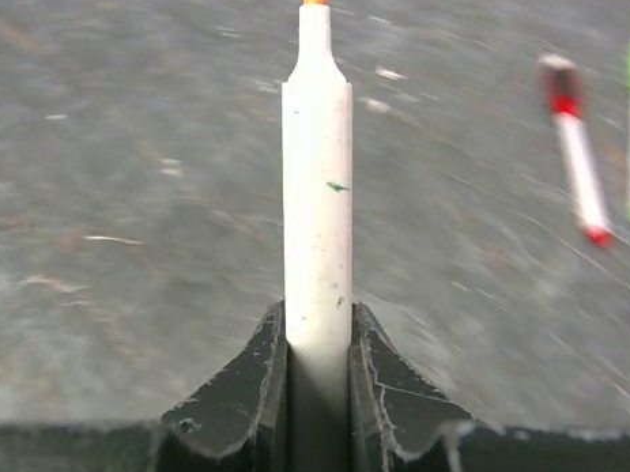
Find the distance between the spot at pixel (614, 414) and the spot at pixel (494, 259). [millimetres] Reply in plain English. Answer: It comes to 86 mm.
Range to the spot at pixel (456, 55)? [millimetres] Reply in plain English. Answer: Approximately 347 mm.
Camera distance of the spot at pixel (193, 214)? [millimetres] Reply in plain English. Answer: Somewhere near 339 mm.
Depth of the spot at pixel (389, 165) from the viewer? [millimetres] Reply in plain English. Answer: Its depth is about 323 mm.
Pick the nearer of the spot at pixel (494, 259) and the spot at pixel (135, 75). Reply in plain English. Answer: It looks like the spot at pixel (494, 259) is nearer.
